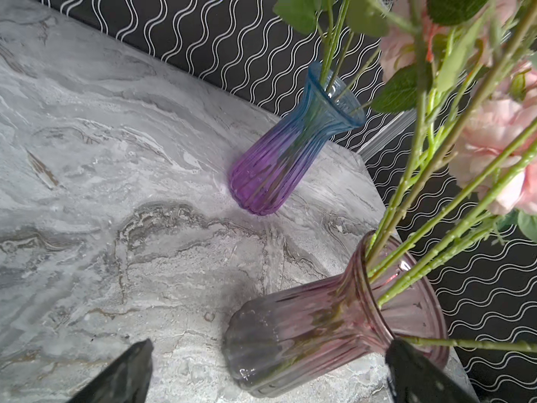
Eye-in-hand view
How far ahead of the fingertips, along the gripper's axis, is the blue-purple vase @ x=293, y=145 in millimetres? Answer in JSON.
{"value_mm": 300}

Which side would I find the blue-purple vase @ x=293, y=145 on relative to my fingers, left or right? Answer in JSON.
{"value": "right"}

